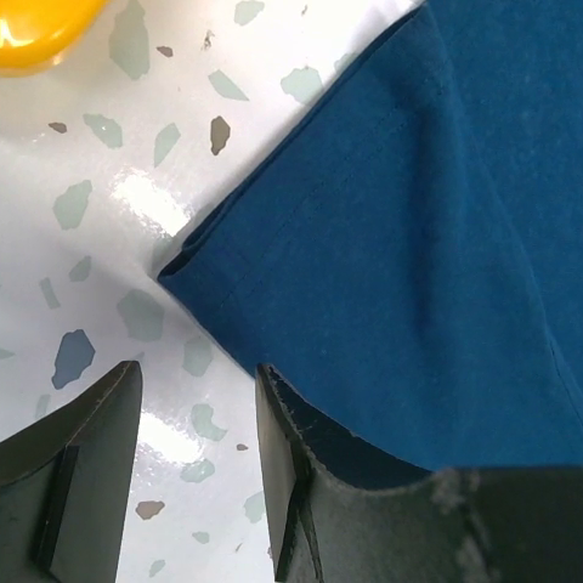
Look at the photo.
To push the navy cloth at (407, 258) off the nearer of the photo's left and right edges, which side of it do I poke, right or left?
left
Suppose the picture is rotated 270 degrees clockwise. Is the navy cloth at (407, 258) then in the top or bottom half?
top
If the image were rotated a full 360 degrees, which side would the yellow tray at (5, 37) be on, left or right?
left
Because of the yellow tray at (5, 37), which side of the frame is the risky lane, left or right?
left
